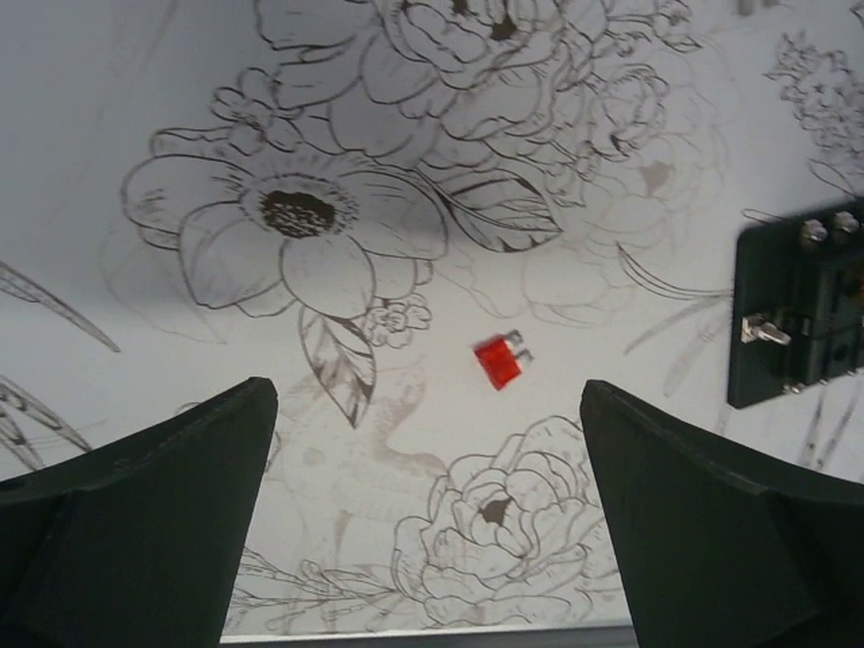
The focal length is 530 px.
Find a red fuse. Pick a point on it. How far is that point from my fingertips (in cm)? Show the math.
Where the fingertips would meet: pixel (410, 389), depth ≈ 15.0 cm
Red fuse: pixel (500, 354), depth ≈ 20.5 cm
Forward = object depth - fingertip depth = 20.5 - 15.0 = 5.5 cm
Right of the fingertips ≈ 3.2 cm
Down from the fingertips ≈ -0.7 cm
Straight-line distance = sqrt(forward^2 + right^2 + down^2) = sqrt(5.5^2 + 3.2^2 + (-0.7)^2) = 6.4 cm
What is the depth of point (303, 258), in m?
0.175
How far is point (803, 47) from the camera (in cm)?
19.1
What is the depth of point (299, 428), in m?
0.198
